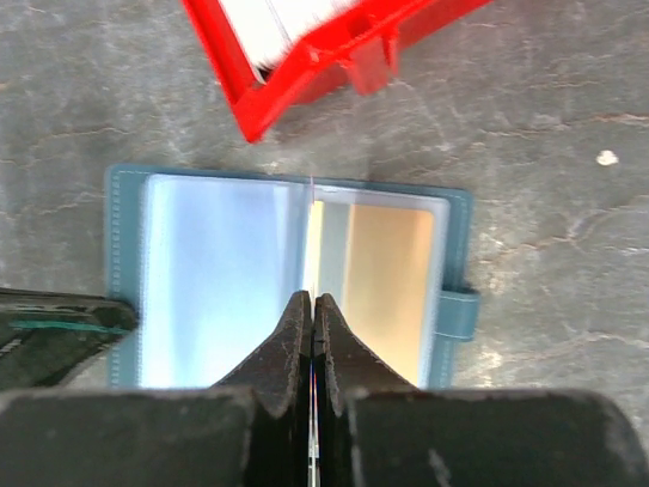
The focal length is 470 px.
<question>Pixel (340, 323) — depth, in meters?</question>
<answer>Approximately 0.117 m.</answer>
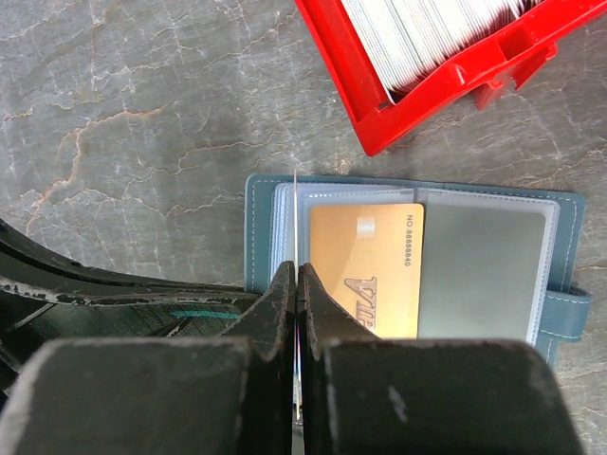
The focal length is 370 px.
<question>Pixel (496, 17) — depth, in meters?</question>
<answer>Approximately 0.119 m.</answer>
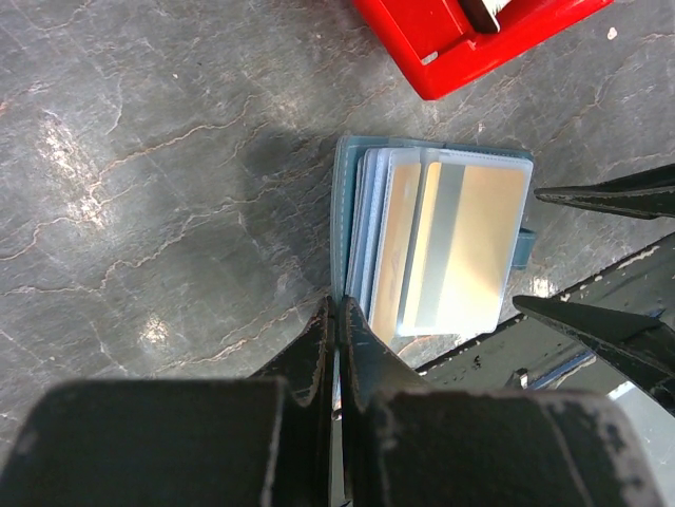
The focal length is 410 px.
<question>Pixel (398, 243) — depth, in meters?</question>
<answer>Approximately 0.166 m.</answer>
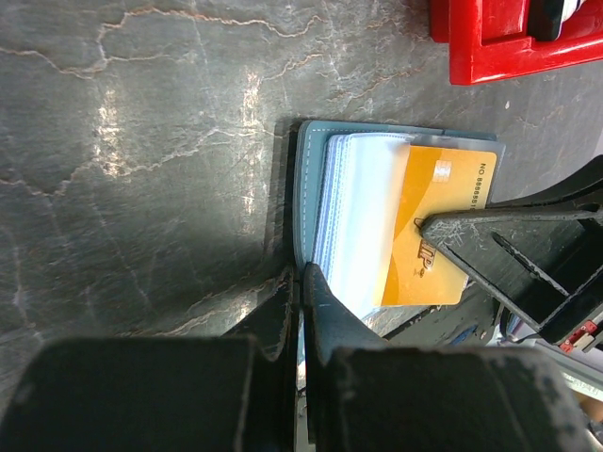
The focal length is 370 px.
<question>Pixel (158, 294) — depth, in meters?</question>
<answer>Approximately 0.114 m.</answer>
